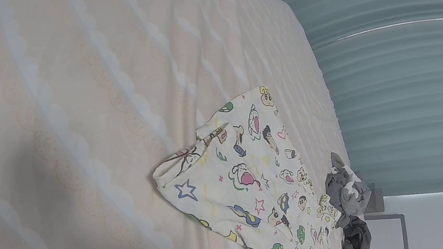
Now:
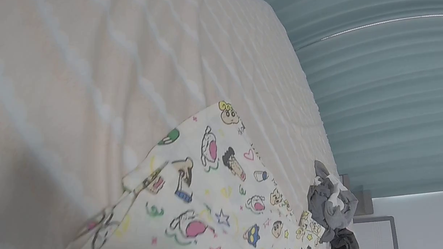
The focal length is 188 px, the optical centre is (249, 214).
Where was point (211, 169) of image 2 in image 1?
[255, 139]
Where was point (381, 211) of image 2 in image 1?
[392, 209]
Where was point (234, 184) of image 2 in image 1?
[272, 155]
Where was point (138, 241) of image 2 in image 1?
[210, 175]
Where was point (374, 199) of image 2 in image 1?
[385, 198]
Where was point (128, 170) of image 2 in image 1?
[198, 125]
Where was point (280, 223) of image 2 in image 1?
[304, 199]
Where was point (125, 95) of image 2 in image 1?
[195, 68]
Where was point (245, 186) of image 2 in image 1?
[279, 160]
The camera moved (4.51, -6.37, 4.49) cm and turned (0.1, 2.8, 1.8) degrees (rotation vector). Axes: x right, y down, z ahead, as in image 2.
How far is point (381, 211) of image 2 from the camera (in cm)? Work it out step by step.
In image 1: (392, 209)
Lens distortion: too large to triangulate
Estimated depth ≈ 171.1 cm
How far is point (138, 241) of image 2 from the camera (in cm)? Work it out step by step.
In image 1: (210, 175)
Lens distortion: too large to triangulate
Estimated depth ≈ 15.0 cm
